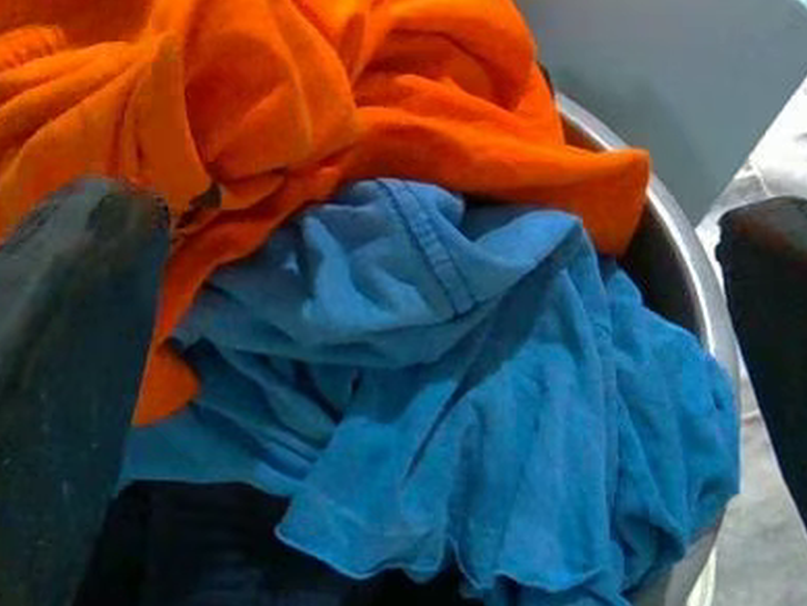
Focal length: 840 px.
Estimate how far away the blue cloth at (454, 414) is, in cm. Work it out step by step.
Real size ~ 12.4 cm
Endpoints: (374, 572), (559, 212)
Size in pixels = sqrt((559 - 374)**2 + (572 - 212)**2) = 405 px
Depth = focal length * real size / size in pixels = 840 * 12.4 / 405 = 25.7 cm
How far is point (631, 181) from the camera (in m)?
0.310
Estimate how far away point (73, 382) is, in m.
0.073
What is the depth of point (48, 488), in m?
0.069
